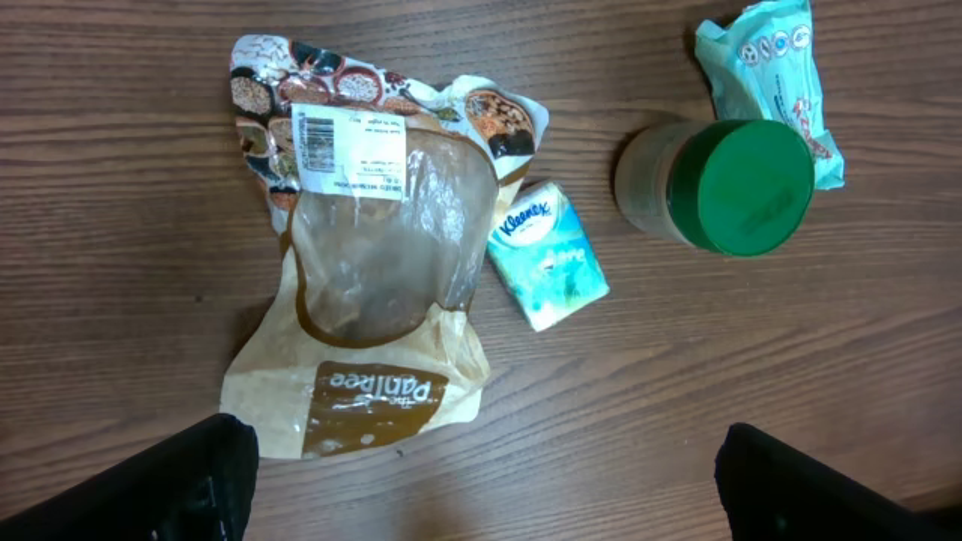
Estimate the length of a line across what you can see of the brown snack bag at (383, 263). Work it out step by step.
Physical span ~ 20.0 cm
Edge pixels: (378, 445), (389, 73)
Span in pixels = sqrt((389 - 378)**2 + (445 - 73)**2) = 372 px
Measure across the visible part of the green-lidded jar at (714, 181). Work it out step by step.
Physical span ~ 6.3 cm
Edge pixels: (714, 122), (714, 251)
Span in pixels = 251 - 122 = 129 px
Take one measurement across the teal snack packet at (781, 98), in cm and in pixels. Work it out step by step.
Physical span ~ 6.2 cm
Edge pixels: (717, 113), (821, 90)
Span in pixels = sqrt((821 - 717)**2 + (113 - 90)**2) = 107 px
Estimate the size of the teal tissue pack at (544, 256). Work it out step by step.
Physical span ~ 7.2 cm
Edge pixels: (514, 203), (575, 310)
Span in pixels = sqrt((575 - 514)**2 + (310 - 203)**2) = 123 px
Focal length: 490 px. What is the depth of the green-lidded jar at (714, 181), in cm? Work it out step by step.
Depth = focal length * physical span / span in pixels = 490 * 6.3 / 129 = 23.9 cm
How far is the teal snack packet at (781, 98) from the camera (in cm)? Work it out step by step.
Depth = focal length * physical span / span in pixels = 490 * 6.2 / 107 = 28.4 cm
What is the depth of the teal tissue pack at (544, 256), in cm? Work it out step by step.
Depth = focal length * physical span / span in pixels = 490 * 7.2 / 123 = 28.7 cm
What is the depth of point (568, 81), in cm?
28.3
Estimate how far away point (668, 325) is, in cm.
34.0
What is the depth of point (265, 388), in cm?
24.8
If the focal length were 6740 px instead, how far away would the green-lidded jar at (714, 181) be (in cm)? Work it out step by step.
Depth = focal length * physical span / span in pixels = 6740 * 6.3 / 129 = 329.2 cm
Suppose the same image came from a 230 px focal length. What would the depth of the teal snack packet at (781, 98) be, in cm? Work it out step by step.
Depth = focal length * physical span / span in pixels = 230 * 6.2 / 107 = 13.3 cm
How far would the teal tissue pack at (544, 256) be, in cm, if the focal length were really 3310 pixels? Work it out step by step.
Depth = focal length * physical span / span in pixels = 3310 * 7.2 / 123 = 193.8 cm
